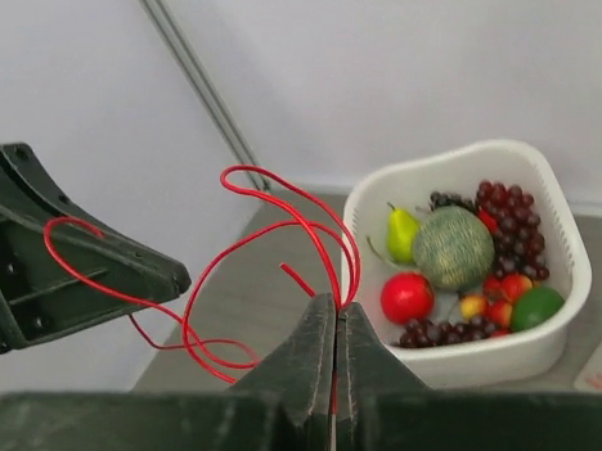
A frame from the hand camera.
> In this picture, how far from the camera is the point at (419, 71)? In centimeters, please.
75.2 centimeters
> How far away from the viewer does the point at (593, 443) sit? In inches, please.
1.2 inches
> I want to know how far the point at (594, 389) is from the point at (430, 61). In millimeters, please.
492 millimeters
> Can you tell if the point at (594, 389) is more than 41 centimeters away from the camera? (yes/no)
yes
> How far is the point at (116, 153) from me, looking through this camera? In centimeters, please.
88.8 centimeters
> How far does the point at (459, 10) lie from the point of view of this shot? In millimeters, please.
655 millimeters
